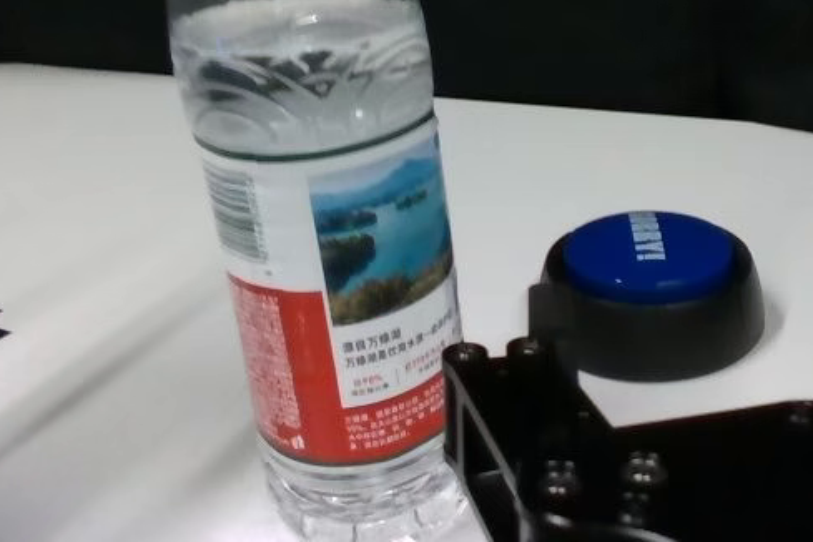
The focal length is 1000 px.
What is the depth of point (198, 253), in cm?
49.0
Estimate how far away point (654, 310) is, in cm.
35.5
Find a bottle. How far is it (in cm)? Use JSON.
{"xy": [300, 39], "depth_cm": 22.8}
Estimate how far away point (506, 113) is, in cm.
65.5
